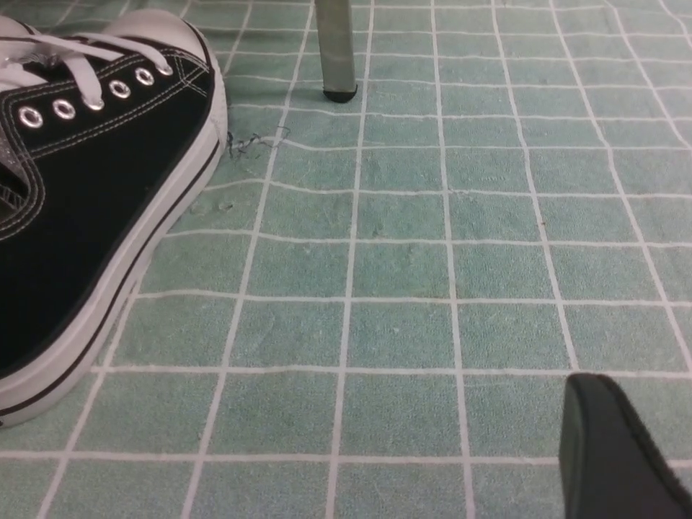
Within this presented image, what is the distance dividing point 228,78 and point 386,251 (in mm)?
221

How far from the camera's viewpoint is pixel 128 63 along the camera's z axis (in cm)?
32.6

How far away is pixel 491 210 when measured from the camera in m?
0.362

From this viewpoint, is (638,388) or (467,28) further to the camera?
(467,28)

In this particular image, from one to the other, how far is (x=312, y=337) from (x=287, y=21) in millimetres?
346

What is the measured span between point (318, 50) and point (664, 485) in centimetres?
47.6

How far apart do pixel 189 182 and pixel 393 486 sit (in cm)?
20.2

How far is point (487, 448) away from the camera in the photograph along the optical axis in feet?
0.835

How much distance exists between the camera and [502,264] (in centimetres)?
33.0

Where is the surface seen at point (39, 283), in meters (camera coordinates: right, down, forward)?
(-0.122, 0.010, 0.271)

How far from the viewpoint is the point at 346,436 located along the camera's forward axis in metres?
0.262

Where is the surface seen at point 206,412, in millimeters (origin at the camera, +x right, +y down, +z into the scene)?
(-58, 63, 275)

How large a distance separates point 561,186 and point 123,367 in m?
0.254

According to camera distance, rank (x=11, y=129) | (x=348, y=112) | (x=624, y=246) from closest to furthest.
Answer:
(x=11, y=129), (x=624, y=246), (x=348, y=112)

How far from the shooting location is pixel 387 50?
50.9cm

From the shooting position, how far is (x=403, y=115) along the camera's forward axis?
0.440 m

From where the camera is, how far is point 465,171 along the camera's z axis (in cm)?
39.0

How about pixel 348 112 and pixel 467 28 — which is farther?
pixel 467 28

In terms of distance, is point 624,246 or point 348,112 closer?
point 624,246

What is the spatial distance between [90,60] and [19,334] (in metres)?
0.131

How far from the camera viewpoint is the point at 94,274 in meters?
0.296

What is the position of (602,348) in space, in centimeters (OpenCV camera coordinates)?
(11.5, 4.0, 28.7)

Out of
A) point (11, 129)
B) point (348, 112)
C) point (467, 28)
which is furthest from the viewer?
point (467, 28)
